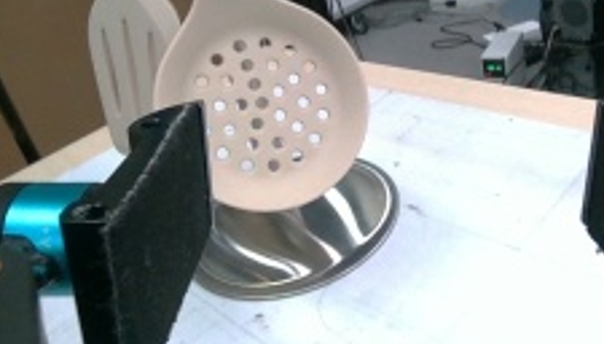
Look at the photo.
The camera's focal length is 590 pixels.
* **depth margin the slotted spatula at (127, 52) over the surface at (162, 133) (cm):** 21.1
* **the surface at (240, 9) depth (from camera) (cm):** 28.0
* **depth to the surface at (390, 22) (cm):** 258.9
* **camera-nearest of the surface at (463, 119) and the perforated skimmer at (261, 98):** perforated skimmer at (261, 98)
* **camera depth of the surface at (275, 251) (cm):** 36.9
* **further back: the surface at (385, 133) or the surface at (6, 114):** surface at (6, 114)
